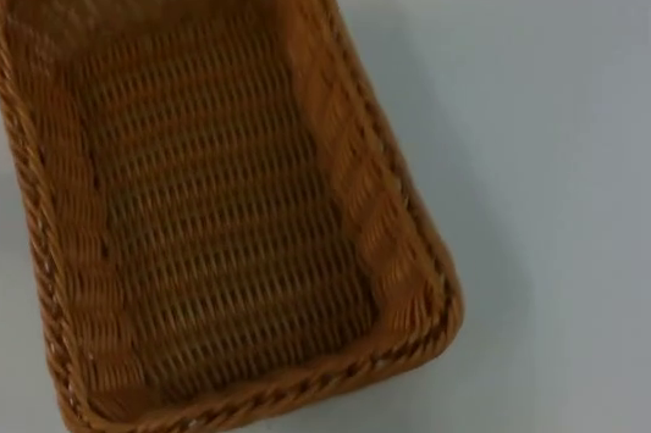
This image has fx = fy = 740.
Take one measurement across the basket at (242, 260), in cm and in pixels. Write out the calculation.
Actual size ≈ 18.9 cm
Edges: (28, 228), (400, 154)
Size in pixels = sqrt((400 - 28)^2 + (228 - 154)^2) = 379 px
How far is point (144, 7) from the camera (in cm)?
46.2
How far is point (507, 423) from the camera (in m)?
0.389
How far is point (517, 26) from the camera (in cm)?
47.1
